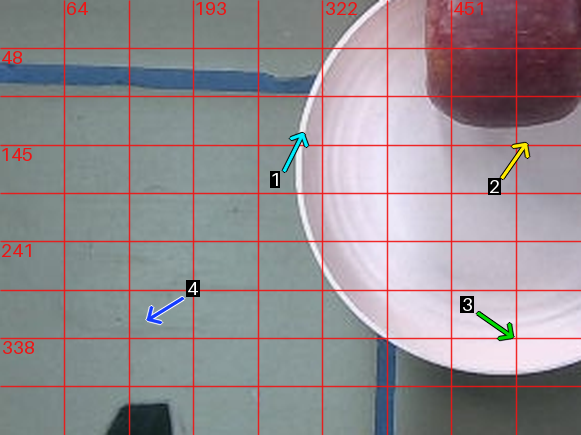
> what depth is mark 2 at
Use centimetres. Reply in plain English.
46.1 cm from the camera.
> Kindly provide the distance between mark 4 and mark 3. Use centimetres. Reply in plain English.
I get 18.3 cm.
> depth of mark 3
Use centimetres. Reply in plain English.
Approximately 46.9 cm.
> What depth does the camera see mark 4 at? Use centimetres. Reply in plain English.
Estimated at 50.8 cm.
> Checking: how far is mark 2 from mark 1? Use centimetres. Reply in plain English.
~10.8 cm
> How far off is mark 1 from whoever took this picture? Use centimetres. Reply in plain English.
It's 44.7 cm away.
